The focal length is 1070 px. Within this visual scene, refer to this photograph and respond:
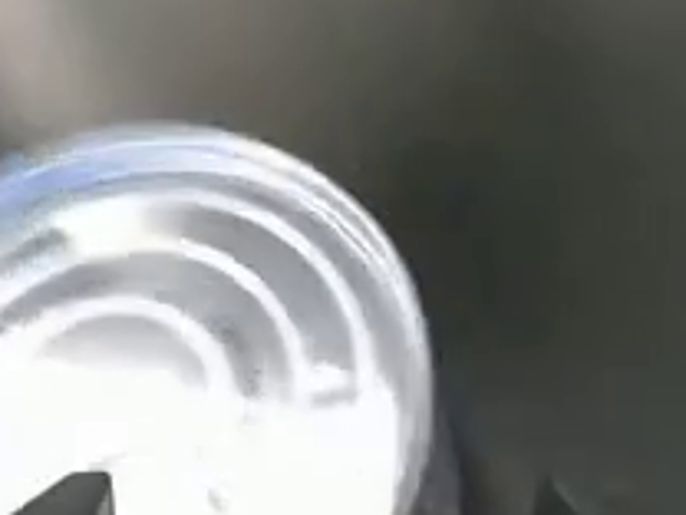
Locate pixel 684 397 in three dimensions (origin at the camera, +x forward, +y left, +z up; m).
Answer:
(0.140, -0.043, -0.018)

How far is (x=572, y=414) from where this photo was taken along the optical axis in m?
0.14

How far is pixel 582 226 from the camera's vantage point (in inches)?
6.28

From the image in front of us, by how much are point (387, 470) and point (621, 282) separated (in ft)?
0.17

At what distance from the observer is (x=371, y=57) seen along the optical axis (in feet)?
0.62

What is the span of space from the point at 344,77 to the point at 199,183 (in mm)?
61

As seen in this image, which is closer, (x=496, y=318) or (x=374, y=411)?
(x=374, y=411)

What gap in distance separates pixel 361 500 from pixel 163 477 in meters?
0.02

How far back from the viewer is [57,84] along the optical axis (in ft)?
0.68

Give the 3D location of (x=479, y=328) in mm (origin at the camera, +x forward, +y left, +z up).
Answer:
(153, -19, -10)

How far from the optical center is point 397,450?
11.6 centimetres

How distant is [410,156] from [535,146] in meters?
0.02

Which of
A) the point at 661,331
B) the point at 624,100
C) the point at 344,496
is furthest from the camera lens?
the point at 624,100

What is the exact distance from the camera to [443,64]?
18.5cm

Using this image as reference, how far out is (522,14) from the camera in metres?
0.19

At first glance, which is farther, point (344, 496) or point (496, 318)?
point (496, 318)

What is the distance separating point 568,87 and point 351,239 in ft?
0.21

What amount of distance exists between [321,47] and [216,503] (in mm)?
101

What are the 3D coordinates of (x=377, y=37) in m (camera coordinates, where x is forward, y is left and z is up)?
(0.193, -0.006, 0.038)

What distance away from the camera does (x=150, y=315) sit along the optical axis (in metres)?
0.13

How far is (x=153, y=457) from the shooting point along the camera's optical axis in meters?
0.12

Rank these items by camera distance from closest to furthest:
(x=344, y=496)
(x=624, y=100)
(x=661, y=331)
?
1. (x=344, y=496)
2. (x=661, y=331)
3. (x=624, y=100)
